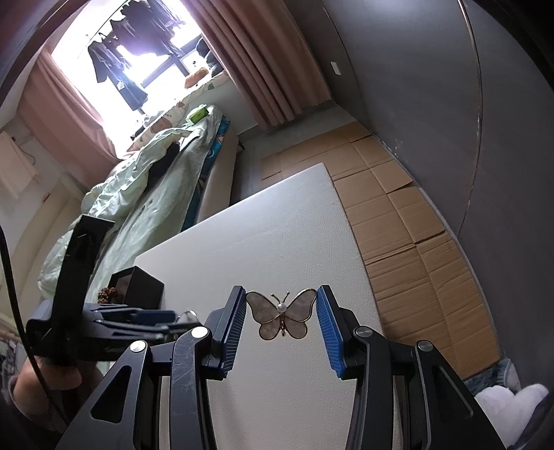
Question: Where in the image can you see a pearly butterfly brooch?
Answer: 281,314

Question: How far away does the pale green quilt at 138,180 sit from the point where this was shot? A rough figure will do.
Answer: 668 mm

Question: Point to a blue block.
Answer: can't see any blue block

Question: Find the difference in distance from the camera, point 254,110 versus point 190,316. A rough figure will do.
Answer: 1119 mm

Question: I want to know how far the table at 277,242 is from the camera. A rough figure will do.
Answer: 230 mm

